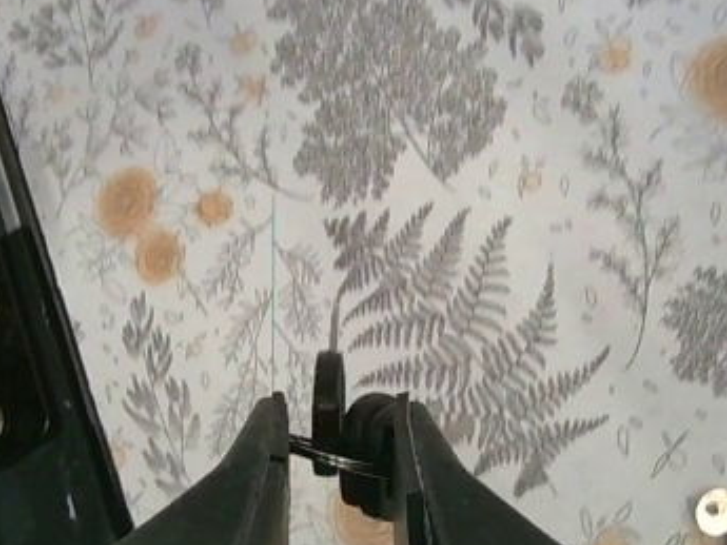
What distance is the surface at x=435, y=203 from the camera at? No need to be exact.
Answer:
380 mm
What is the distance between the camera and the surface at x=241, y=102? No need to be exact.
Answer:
438 mm
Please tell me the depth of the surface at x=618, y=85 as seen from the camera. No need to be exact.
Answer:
365 mm
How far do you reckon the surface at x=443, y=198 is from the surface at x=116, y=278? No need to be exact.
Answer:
179 mm
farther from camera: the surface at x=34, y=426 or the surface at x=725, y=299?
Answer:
The surface at x=34, y=426
